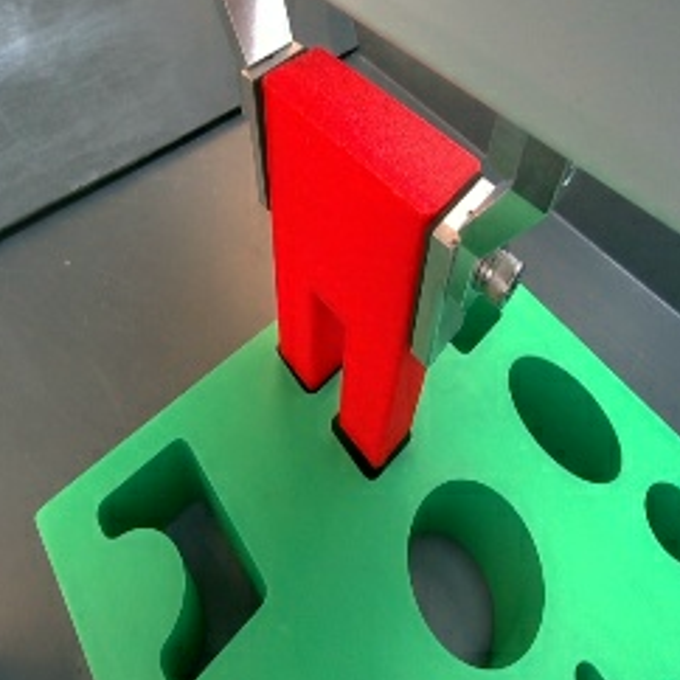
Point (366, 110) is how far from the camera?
roughly 12.2 centimeters
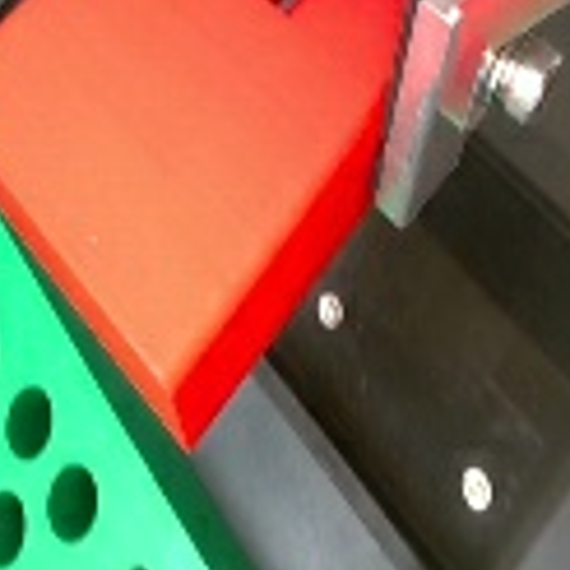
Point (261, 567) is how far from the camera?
roughly 30.7 centimeters
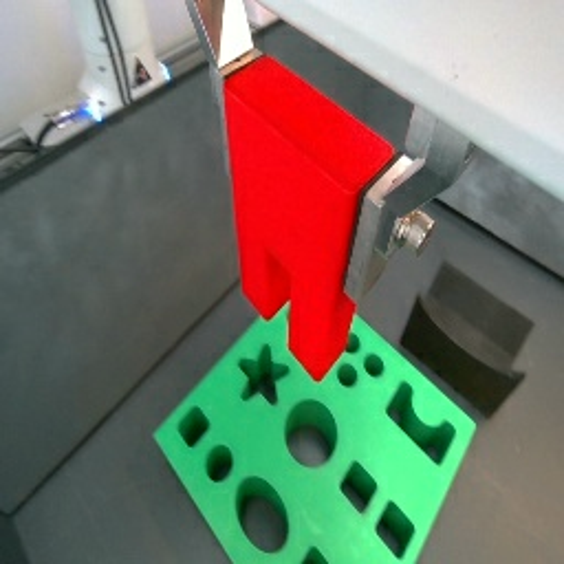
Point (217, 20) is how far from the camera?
roughly 13.1 centimeters
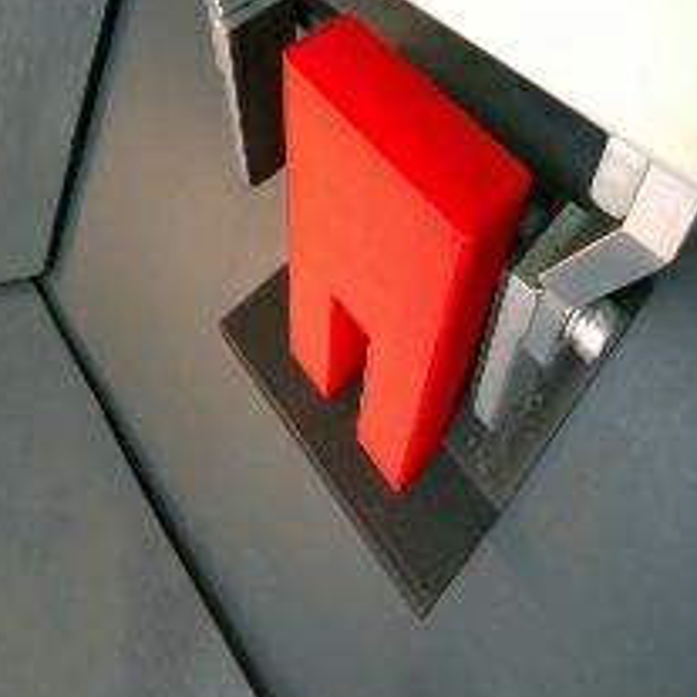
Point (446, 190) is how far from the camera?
roughly 11.5 centimeters
